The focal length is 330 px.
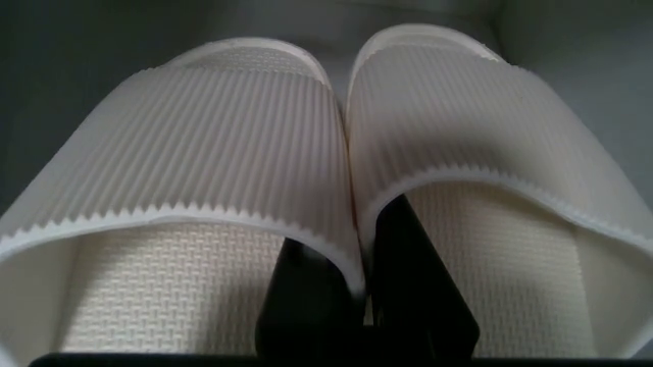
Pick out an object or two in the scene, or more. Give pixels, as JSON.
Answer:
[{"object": "white slippers", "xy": [245, 133]}]

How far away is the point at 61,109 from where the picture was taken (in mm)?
201

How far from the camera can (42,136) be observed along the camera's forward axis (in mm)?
192
